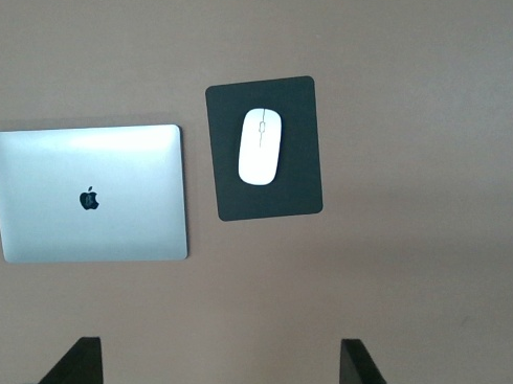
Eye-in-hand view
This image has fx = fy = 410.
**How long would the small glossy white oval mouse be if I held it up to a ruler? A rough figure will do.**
0.11 metres

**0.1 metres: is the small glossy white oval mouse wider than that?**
no

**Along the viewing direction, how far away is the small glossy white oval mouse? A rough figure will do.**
0.61 metres

